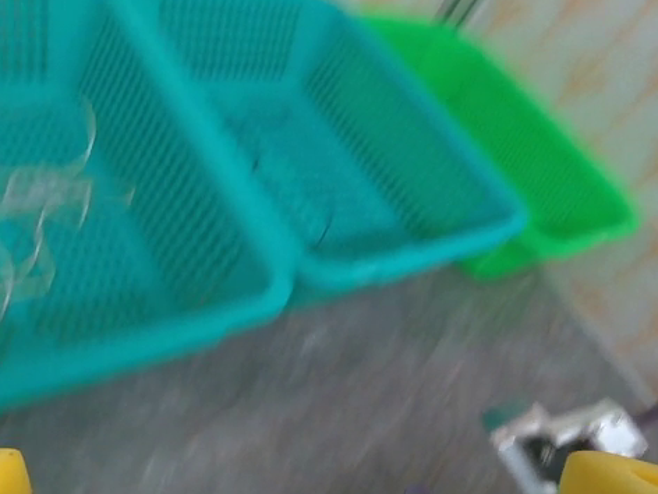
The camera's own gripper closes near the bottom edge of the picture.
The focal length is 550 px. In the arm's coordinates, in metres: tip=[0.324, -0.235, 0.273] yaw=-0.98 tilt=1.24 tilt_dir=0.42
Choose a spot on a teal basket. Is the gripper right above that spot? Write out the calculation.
Teal basket: at (52, 230)
Spot straight below the gripper: below the picture
Error right in the picture ≈ -0.085 m
Error up in the picture ≈ 0.258 m
Picture right, in the arm's axes = (cos(yaw), sin(yaw)) = (cos(-0.98), sin(-0.98)) = (0.557, -0.830)
Picture up, in the arm's axes = (-sin(yaw), cos(yaw)) = (0.830, 0.557)
Move = error right × picture right + error up × picture up = -0.085 × (0.557, -0.830) + 0.258 × (0.830, 0.557) = (0.167, 0.214) m
Goal = tip + move = (0.324, -0.235) + (0.167, 0.214) = (0.491, -0.021) m
Distance to move = √(0.167² + 0.214²) = 0.271 m
Lined up (within 0.02 m)? 0.271 ≥ 0.02, so no
